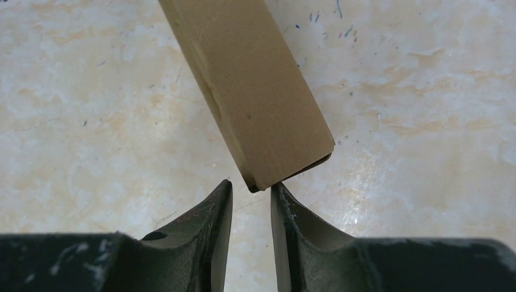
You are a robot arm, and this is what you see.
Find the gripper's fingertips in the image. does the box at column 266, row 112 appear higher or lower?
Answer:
Higher
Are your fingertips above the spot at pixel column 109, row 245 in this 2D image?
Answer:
Yes
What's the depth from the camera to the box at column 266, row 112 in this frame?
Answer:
5.4 inches
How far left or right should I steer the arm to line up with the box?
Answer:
Right by 0.3 inches
